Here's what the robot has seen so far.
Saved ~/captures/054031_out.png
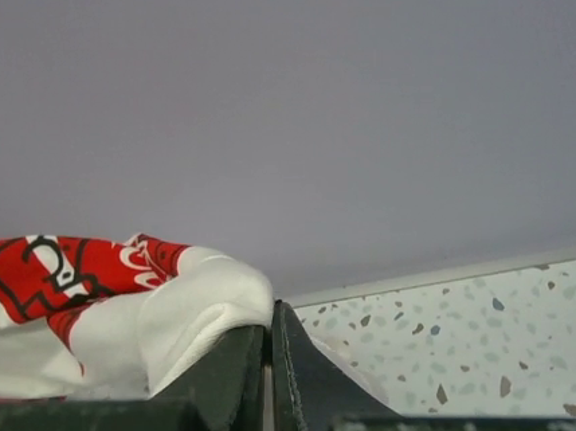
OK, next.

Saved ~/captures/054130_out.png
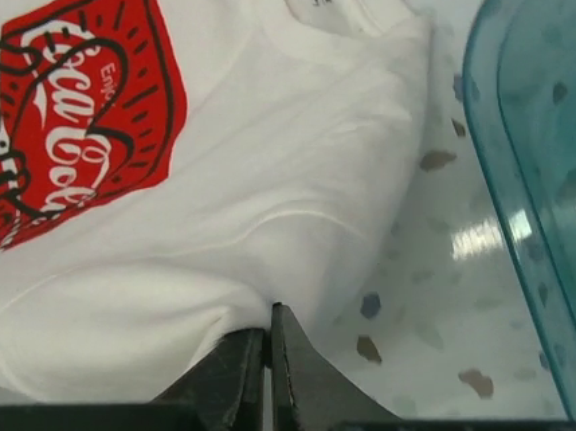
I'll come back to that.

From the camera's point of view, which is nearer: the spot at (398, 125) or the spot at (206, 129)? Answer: the spot at (398, 125)
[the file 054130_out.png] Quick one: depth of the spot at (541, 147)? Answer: 11.5 in
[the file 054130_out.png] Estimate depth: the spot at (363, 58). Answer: 13.1 in
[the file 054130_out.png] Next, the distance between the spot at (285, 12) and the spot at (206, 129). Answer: 3.7 in
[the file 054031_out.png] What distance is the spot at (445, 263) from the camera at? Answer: 30.2 in
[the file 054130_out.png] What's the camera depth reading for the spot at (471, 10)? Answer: 12.7 in
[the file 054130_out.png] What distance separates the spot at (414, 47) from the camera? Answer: 12.5 in
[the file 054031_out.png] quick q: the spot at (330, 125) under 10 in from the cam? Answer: no
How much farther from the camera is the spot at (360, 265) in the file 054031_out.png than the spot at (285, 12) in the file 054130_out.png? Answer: 16.2 in
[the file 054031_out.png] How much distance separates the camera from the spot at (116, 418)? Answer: 1.3 in
